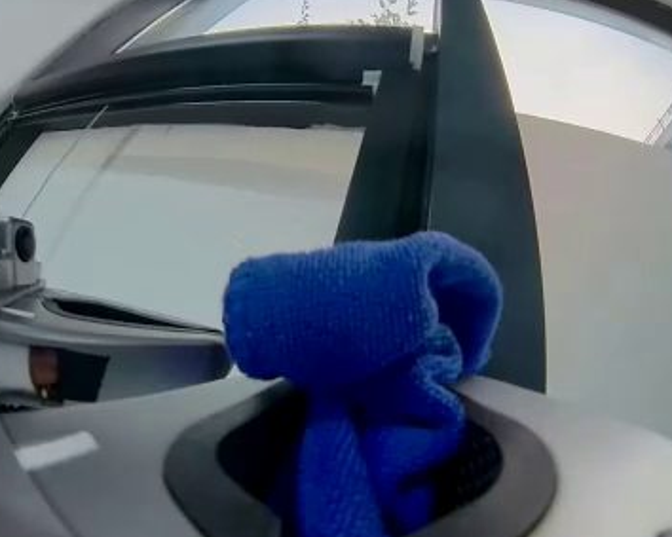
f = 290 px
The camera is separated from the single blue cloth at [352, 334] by 0.07 m.
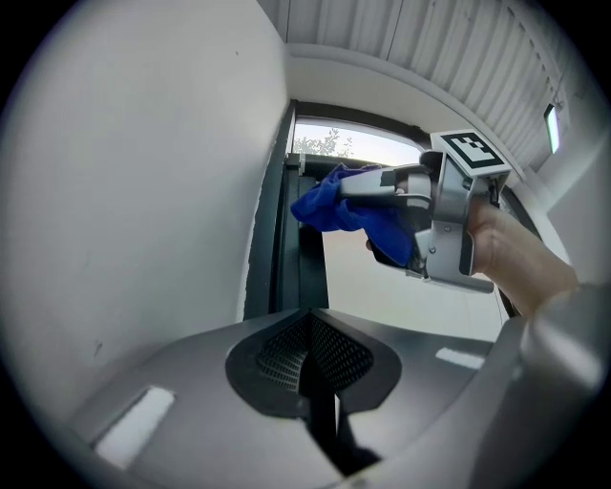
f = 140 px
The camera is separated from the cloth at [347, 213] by 0.14 m.
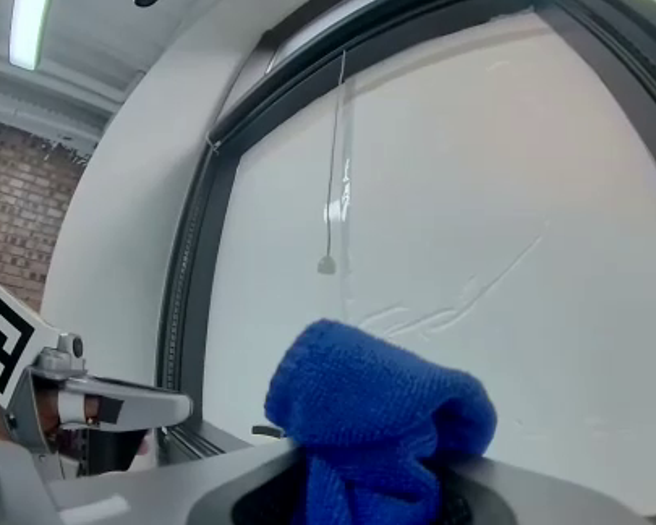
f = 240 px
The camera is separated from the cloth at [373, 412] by 0.06 m.
